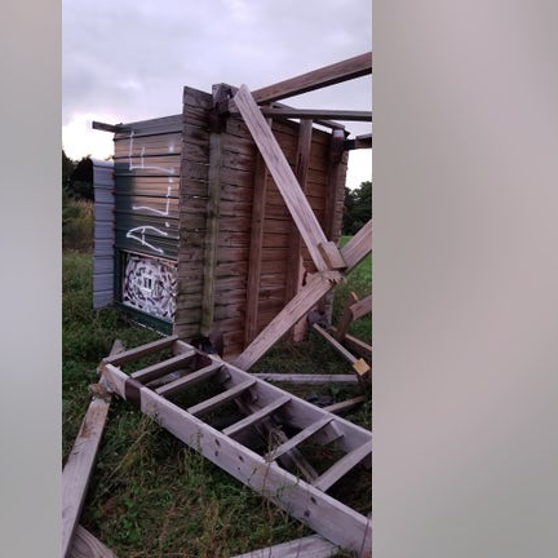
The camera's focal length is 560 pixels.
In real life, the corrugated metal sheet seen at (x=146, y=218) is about 1.81 meters long.
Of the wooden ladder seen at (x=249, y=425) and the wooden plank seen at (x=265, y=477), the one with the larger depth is the wooden ladder.
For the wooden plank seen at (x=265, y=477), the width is 0.15 meters.
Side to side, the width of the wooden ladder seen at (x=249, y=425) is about 0.53 meters.
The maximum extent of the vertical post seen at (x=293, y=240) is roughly 1.88 meters.
